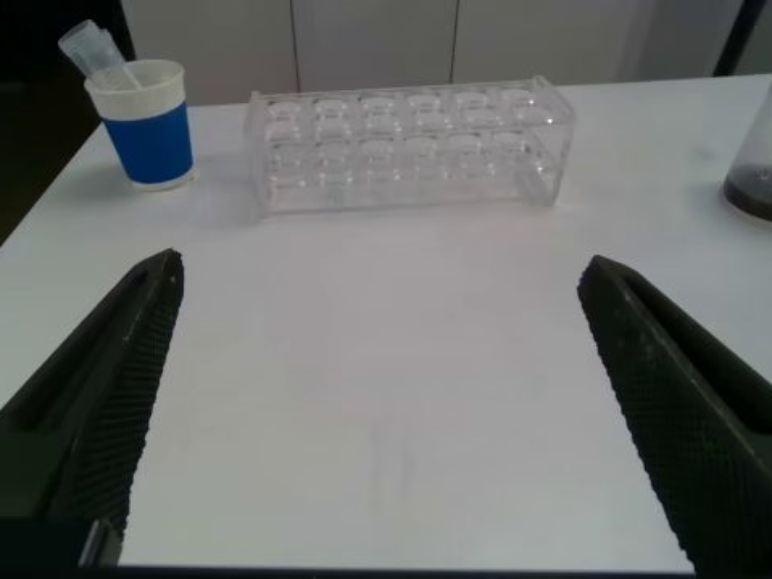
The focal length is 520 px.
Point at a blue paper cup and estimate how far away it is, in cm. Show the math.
Pixel: (142, 113)
Endpoints: (113, 141), (186, 110)
Size in the image = √((186 - 113)² + (141 - 110)²) = 79 px
Real size ≈ 6.5 cm
Depth = focal length × real size / size in the image = 520 × 6.5 / 79 = 42.8 cm
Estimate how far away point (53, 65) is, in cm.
308.1
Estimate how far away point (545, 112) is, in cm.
37.8
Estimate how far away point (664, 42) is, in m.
1.196
